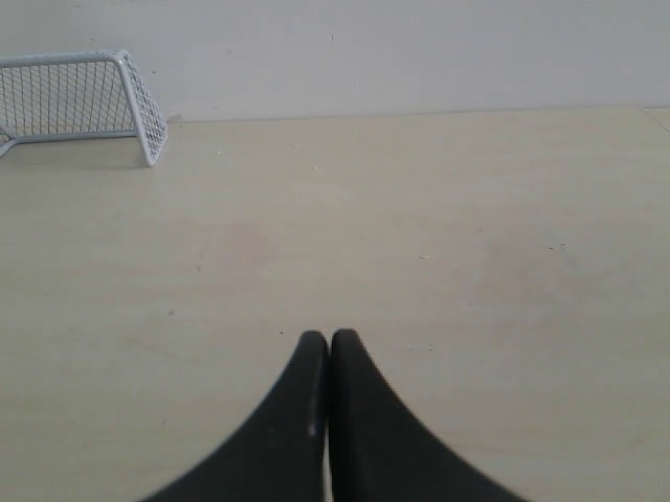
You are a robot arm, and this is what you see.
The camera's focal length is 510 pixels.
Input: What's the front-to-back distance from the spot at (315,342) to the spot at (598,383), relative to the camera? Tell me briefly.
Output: The spot at (598,383) is farther from the camera than the spot at (315,342) by 20.2 cm.
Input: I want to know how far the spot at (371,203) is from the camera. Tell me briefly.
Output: Relative to the camera, the spot at (371,203) sits at a depth of 48.5 cm.
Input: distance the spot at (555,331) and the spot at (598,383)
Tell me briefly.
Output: The Euclidean distance from the spot at (555,331) to the spot at (598,383) measures 4.4 cm.
